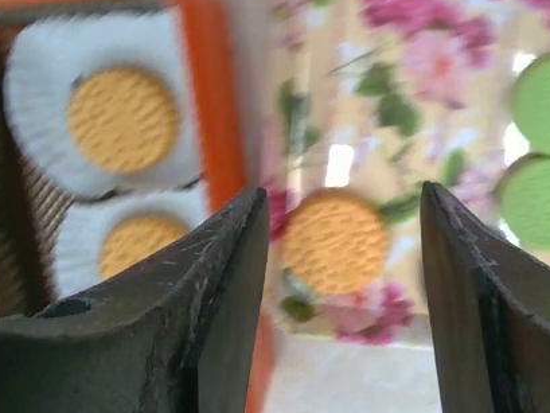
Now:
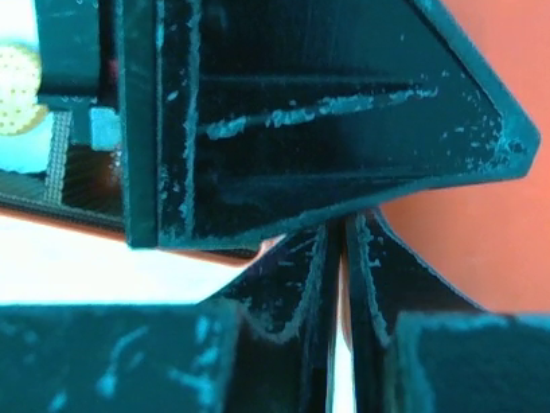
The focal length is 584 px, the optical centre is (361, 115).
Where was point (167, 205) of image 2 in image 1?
moved
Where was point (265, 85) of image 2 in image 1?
moved
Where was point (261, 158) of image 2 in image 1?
moved
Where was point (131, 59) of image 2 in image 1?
moved
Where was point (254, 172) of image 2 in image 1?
moved
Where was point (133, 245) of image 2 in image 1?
moved
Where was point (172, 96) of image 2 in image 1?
moved
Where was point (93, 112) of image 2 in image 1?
moved
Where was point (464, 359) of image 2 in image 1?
on the gripper
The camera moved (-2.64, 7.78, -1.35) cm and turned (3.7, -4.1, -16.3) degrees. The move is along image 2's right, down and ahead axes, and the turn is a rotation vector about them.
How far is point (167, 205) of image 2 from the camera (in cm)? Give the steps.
Same point in image 1: it moved, so can't triangulate
Depth ~ 9.0 cm
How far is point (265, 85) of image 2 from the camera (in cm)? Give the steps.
Same point in image 1: it moved, so can't triangulate
Depth ~ 9.6 cm
